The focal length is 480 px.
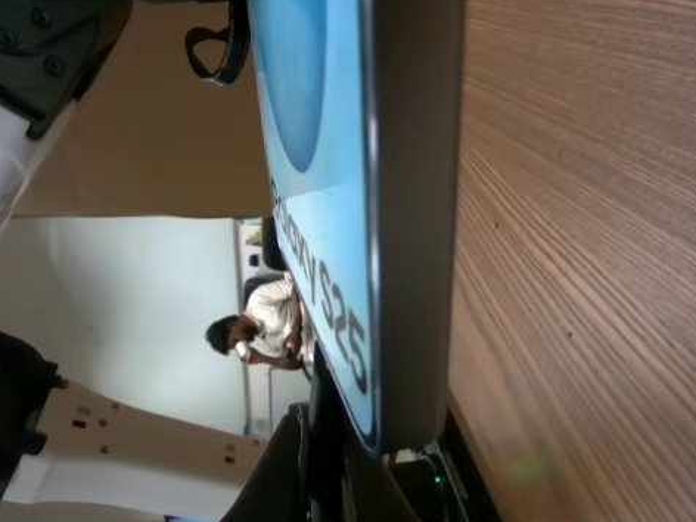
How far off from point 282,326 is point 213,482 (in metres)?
2.21

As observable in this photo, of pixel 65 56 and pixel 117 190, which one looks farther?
pixel 117 190

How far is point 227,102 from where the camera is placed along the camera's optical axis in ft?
2.32

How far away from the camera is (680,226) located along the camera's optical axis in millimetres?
214

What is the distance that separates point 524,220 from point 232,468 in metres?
0.27

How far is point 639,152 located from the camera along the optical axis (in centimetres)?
23.3

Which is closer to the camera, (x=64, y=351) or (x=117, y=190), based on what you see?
(x=117, y=190)

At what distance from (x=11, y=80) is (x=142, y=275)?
2621 mm

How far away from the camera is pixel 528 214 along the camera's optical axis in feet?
1.06

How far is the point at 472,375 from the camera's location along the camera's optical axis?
418mm

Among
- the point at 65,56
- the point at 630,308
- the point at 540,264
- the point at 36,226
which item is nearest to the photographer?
the point at 65,56

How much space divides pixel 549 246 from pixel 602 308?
0.179 feet

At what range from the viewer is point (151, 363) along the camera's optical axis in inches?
110.18

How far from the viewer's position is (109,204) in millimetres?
753

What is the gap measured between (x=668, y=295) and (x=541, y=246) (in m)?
0.10

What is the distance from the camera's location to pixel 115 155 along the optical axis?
712 millimetres

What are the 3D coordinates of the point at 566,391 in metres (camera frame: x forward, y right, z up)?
(0.296, 0.132, -0.079)

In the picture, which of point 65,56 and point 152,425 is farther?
point 152,425

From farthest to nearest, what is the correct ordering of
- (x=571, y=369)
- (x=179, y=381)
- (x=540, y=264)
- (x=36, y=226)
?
1. (x=179, y=381)
2. (x=36, y=226)
3. (x=540, y=264)
4. (x=571, y=369)

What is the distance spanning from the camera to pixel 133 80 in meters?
0.66

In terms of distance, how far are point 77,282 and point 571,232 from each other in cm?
279.6

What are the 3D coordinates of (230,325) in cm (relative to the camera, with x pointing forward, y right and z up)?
(240.6, -59.8, -32.6)

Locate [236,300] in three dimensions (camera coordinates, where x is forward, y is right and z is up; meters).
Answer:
(2.693, -0.635, -0.222)
